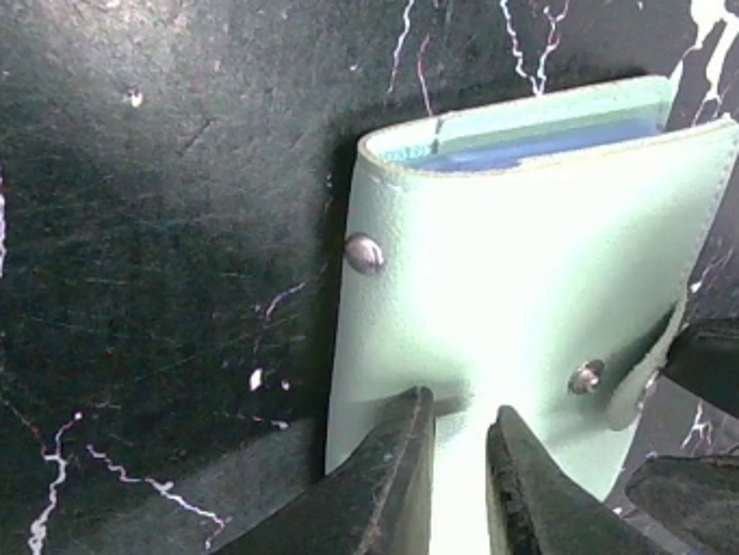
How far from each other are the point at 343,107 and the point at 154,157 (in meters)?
0.028

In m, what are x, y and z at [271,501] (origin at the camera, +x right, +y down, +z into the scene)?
(-0.018, 0.041, 0.158)

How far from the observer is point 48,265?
4.26 inches

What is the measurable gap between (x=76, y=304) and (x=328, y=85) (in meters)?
0.044

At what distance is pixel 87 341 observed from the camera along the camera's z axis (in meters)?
0.117

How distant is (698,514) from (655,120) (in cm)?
7.4

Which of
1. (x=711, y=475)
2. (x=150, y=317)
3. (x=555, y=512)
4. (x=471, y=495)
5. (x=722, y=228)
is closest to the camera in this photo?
(x=555, y=512)

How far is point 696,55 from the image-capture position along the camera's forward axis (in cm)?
16.6

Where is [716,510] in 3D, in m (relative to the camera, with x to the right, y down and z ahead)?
(0.060, 0.040, 0.140)

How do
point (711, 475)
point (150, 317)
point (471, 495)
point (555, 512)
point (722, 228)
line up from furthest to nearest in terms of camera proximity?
point (722, 228), point (471, 495), point (711, 475), point (150, 317), point (555, 512)

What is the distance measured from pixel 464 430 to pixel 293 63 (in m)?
0.074

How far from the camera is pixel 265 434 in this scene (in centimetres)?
14.8

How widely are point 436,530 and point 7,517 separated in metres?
0.080

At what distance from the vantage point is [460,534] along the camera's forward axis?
17.4 centimetres

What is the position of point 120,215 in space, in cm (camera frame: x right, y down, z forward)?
(-3.1, -0.8, 11.0)

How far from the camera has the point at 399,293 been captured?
0.127 m

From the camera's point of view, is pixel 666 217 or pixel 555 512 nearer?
pixel 555 512

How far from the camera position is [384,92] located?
12.5 cm

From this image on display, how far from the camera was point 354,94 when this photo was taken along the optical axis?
122mm

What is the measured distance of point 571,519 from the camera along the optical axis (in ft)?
0.288

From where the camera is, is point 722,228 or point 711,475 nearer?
point 711,475

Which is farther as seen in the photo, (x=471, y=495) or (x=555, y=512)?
(x=471, y=495)
